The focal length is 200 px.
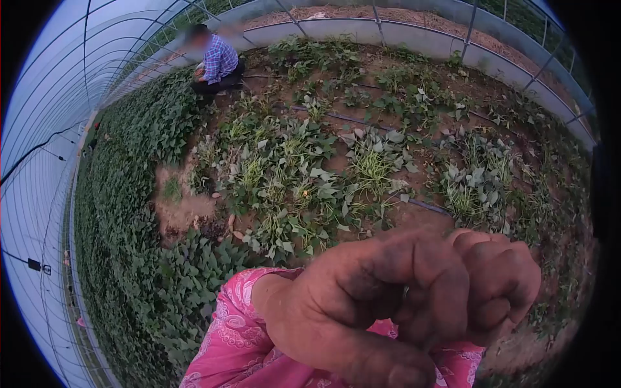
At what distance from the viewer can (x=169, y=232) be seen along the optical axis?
1.506 metres

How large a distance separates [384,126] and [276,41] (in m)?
1.433

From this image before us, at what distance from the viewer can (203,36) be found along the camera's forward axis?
160.2cm

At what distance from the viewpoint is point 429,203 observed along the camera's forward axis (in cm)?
100.5

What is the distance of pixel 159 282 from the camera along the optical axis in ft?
4.236

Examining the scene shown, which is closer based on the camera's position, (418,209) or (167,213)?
(418,209)

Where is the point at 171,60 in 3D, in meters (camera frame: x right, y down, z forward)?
(-2.284, -2.275, 2.285)

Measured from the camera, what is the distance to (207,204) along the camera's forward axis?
1.612m

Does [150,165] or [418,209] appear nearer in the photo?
[418,209]

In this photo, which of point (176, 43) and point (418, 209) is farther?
point (176, 43)

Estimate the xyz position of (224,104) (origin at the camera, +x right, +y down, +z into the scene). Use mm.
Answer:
(-834, -932, 1829)

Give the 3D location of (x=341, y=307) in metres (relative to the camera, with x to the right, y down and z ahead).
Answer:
(0.016, 0.049, 0.073)

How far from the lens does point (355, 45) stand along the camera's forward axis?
54.44 inches

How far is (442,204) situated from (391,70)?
1014 millimetres

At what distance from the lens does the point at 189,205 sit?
5.572 feet

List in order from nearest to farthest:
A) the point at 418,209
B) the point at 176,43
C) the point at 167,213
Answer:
the point at 418,209 → the point at 167,213 → the point at 176,43

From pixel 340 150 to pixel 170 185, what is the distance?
1.757 metres

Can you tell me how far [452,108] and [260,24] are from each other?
2783mm

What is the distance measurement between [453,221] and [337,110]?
1.094m

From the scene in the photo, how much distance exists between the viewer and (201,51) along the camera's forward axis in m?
1.829

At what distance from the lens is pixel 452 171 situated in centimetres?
91.4

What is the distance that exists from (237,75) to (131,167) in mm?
1980

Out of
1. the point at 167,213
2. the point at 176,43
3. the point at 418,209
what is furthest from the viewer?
the point at 176,43
